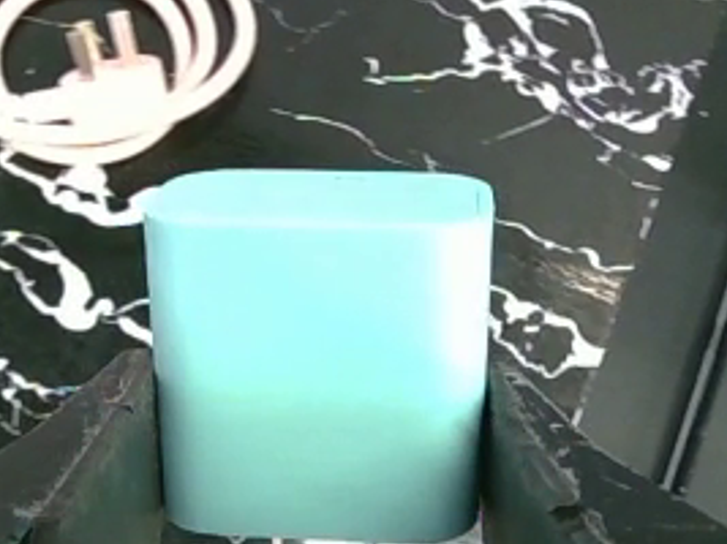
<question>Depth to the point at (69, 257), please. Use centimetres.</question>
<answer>38.1 centimetres.</answer>
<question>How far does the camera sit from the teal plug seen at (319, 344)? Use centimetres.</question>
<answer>12.5 centimetres.</answer>
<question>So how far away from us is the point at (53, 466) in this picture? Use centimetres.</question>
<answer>10.2 centimetres.</answer>
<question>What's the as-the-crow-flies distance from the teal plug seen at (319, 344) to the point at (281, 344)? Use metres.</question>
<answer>0.005 metres.</answer>
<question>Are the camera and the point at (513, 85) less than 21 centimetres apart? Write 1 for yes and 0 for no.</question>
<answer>0</answer>
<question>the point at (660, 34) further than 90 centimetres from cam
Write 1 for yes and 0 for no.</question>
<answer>0</answer>
